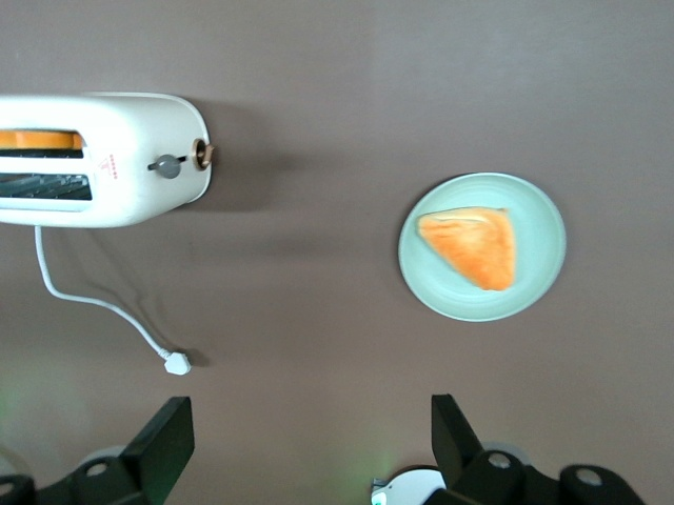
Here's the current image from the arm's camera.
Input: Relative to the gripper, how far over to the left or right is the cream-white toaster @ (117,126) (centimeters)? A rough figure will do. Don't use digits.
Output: left: twenty centimetres
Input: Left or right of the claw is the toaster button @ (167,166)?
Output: left
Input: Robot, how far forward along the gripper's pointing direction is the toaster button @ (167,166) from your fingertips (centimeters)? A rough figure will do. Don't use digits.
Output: twenty-six centimetres
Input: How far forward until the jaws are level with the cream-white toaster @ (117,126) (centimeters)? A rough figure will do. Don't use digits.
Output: twenty-four centimetres
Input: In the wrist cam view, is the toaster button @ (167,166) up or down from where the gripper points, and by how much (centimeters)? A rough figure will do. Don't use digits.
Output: up: eleven centimetres
